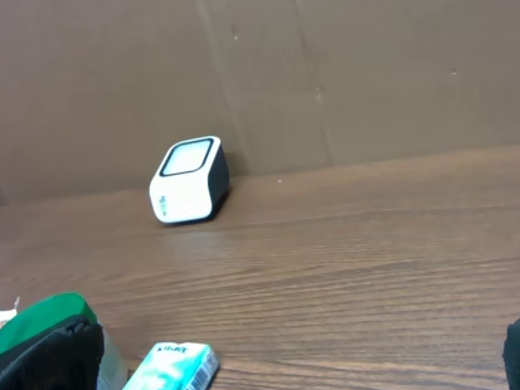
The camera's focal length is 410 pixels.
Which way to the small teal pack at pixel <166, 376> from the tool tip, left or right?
Left

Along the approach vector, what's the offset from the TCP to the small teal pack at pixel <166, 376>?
Roughly 14.4 cm

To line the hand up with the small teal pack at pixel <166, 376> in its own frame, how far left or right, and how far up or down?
Left 10.8 cm; down 18.2 cm

